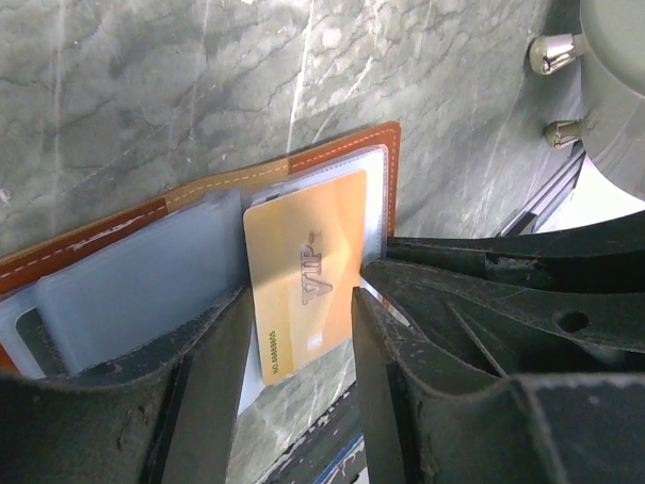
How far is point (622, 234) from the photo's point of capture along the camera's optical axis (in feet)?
0.485

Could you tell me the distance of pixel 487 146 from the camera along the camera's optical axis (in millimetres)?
302

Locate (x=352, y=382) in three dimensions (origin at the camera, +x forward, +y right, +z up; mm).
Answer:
(269, 19, -91)

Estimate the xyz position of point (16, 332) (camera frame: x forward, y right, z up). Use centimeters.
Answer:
(9.2, -6.9, -2.0)

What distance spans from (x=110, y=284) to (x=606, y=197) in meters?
0.696

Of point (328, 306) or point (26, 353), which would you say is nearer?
point (26, 353)

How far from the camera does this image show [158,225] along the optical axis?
0.114 meters

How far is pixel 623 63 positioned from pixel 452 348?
0.674 feet

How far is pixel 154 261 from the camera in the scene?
0.113 meters

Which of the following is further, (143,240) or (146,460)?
(143,240)

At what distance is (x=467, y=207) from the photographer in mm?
314

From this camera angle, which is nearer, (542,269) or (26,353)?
(26,353)

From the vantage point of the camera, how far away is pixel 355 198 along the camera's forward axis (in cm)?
16.3

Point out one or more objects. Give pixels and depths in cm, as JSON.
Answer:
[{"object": "gold credit card marked VIP", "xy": [306, 267], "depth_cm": 15.9}]

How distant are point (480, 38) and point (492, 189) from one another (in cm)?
13.8

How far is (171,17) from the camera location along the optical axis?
10.6 centimetres

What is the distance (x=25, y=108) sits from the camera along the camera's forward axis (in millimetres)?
90

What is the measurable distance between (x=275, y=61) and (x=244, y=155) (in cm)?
3.2
